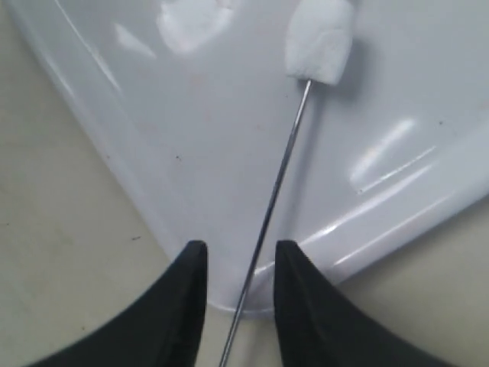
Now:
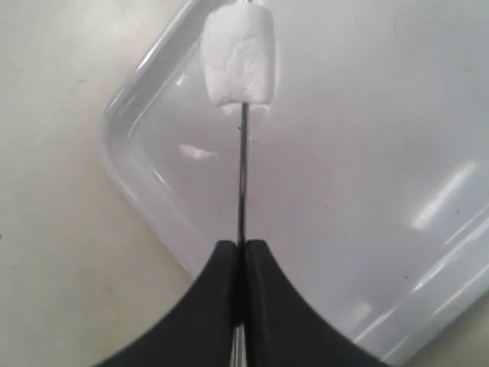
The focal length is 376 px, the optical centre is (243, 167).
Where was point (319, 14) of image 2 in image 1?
out of view
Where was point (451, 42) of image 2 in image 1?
out of view
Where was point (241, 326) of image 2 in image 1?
on the gripper
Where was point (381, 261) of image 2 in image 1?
[338, 174]
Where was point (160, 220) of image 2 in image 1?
[71, 86]
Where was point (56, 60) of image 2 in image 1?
out of view
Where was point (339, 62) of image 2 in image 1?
out of view
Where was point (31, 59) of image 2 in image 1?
out of view
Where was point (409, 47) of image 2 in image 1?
out of view
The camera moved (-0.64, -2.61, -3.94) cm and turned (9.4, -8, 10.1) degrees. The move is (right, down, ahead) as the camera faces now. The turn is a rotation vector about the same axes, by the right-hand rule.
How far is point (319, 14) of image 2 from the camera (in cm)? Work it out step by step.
Same point in image 1: out of view, so can't triangulate
Estimated depth: about 18.9 cm
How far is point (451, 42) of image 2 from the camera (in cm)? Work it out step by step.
Same point in image 1: out of view, so can't triangulate
Estimated depth: about 16.7 cm
